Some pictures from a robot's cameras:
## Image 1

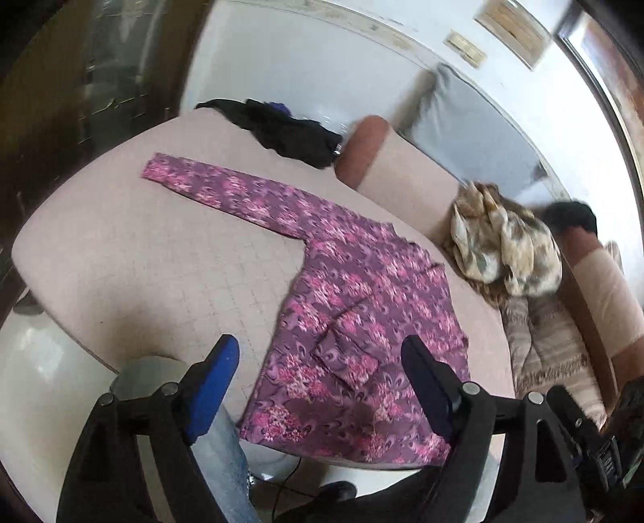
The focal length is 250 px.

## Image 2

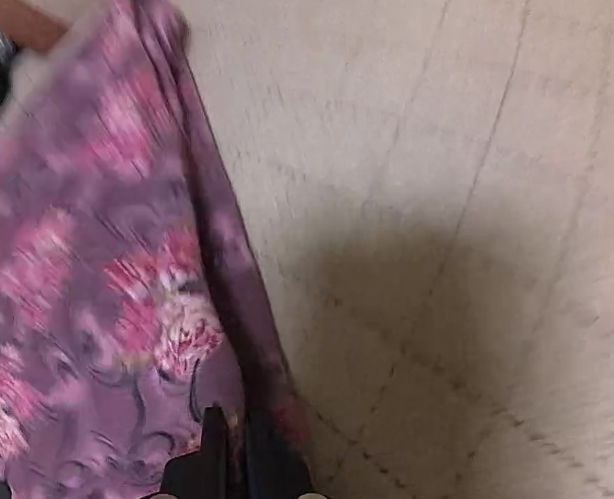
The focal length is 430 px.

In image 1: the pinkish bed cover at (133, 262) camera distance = 296 millimetres
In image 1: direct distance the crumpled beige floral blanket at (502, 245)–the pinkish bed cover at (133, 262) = 958 millimetres
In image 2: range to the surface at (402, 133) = 152 millimetres
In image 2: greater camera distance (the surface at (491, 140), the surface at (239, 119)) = the surface at (239, 119)
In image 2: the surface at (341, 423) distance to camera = 132 millimetres
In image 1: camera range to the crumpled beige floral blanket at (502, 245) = 655 millimetres
